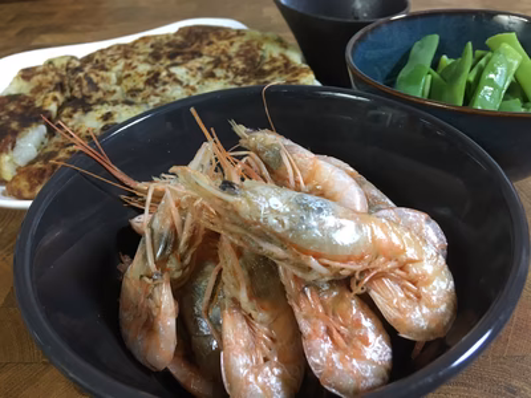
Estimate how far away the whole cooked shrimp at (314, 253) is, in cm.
16.1
